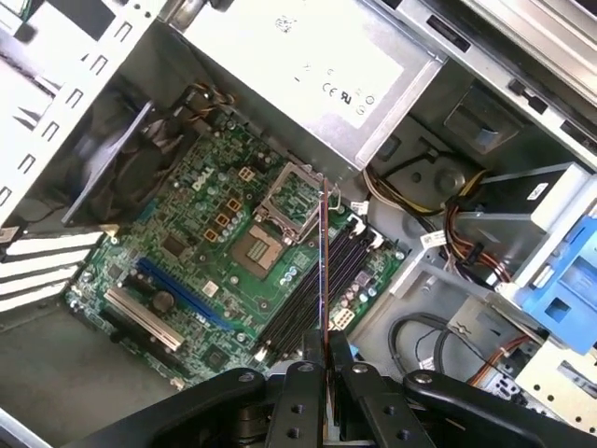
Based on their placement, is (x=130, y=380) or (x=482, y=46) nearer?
(x=482, y=46)

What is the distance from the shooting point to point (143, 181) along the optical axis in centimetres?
27.2

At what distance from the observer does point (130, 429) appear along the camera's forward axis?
0.08 m

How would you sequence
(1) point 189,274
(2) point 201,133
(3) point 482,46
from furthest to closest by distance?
(1) point 189,274, (2) point 201,133, (3) point 482,46

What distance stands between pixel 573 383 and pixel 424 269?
14.5 cm

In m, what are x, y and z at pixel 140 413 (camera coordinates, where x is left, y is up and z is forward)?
(0.038, -0.045, 0.088)

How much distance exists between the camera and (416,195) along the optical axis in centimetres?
36.0

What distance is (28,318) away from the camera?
31.7 centimetres

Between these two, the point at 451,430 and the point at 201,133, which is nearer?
the point at 451,430

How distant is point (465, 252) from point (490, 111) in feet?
0.52

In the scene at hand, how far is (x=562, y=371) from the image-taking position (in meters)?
0.21

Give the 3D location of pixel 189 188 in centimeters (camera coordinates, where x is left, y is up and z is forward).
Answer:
(10.5, 3.8, 35.5)

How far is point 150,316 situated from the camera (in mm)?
352

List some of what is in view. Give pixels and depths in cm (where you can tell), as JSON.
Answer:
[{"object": "motherboard", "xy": [186, 244], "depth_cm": 35.6}, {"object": "ram", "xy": [324, 270]}]

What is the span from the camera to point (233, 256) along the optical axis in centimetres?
35.5

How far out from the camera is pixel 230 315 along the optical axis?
357mm

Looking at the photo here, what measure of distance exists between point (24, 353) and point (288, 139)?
26.7 centimetres

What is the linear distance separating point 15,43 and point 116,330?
299 mm
